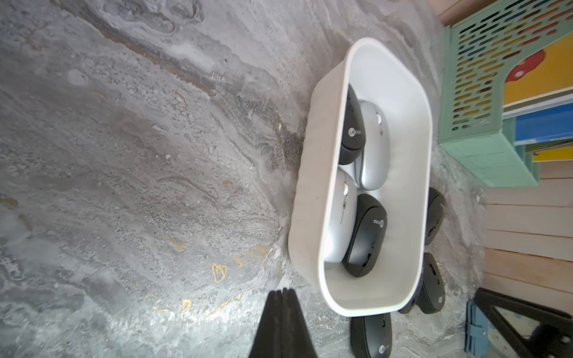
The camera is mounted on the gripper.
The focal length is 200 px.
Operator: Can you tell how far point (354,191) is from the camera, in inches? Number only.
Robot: 9.3
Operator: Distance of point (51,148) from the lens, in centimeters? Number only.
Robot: 12.7
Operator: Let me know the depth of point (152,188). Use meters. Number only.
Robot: 0.154
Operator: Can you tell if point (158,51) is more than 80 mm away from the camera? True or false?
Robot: true
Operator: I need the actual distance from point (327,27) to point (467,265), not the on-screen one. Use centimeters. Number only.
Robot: 55.9
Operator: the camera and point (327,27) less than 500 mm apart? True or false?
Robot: true
